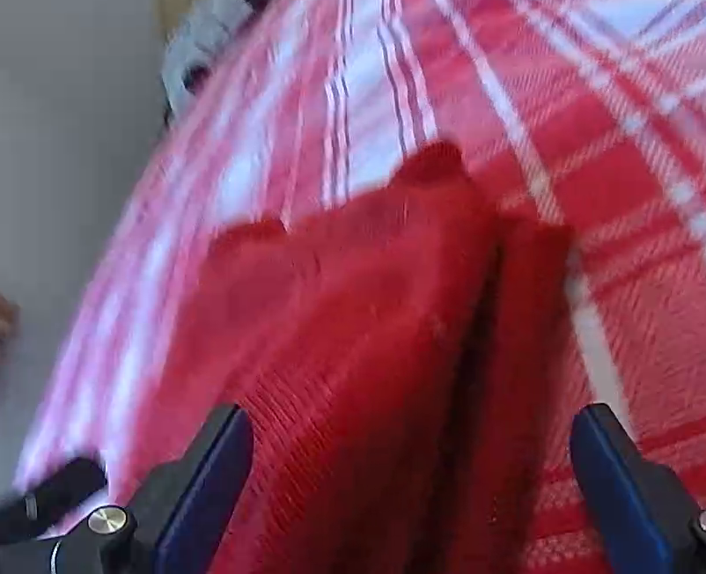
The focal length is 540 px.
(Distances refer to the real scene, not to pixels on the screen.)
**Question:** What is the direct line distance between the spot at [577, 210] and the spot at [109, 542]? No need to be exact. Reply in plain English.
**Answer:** A string stretched from the spot at [577, 210] to the spot at [109, 542] would measure 0.15 m.

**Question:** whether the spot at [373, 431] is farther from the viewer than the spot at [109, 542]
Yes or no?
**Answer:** yes

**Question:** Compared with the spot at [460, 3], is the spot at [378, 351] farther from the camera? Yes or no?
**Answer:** no

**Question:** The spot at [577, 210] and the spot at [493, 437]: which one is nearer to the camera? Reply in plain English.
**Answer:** For the spot at [577, 210] versus the spot at [493, 437], closer to the camera is the spot at [493, 437].

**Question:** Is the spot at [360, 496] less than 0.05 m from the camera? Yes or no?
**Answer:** no

